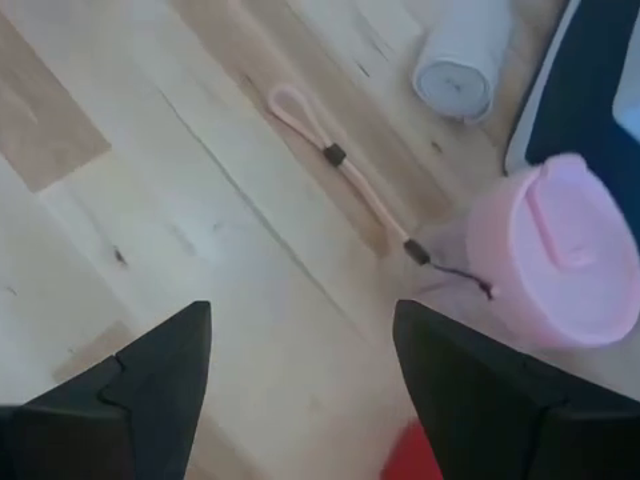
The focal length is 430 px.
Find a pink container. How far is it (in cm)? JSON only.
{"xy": [542, 239], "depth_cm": 20.6}
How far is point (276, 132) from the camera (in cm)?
27.1
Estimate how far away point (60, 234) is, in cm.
21.0
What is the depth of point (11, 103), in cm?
21.8
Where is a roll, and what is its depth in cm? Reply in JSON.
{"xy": [462, 59], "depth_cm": 28.7}
